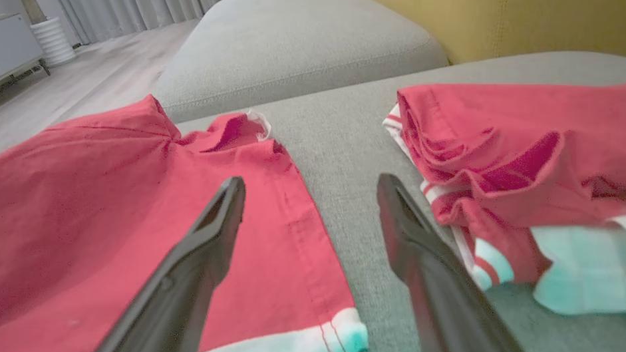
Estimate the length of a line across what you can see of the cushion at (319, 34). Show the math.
Physical span ≈ 48.7 cm
Edge pixels: (167, 66), (403, 17)
Apparent span = √((403 − 167)² + (66 − 17)²) = 241 px
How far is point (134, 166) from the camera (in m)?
0.220
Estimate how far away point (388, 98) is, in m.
0.314
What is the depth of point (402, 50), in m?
0.546
